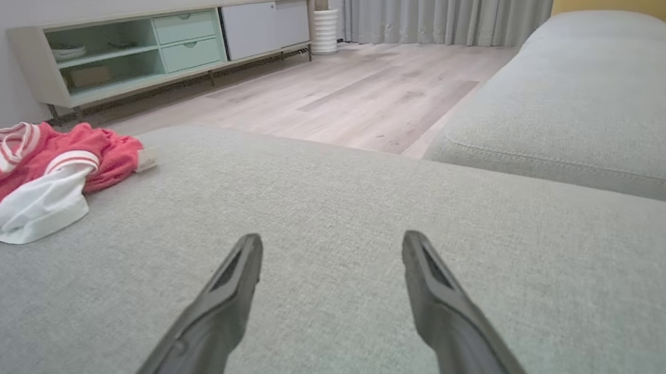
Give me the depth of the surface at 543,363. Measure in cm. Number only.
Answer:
15.8
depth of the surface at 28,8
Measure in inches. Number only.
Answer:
66.8
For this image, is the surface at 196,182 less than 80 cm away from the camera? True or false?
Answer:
true
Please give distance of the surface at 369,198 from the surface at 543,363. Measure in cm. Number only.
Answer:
17.7
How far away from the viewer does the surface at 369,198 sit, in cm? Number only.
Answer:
30.4
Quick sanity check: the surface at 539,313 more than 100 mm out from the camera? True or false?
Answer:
true
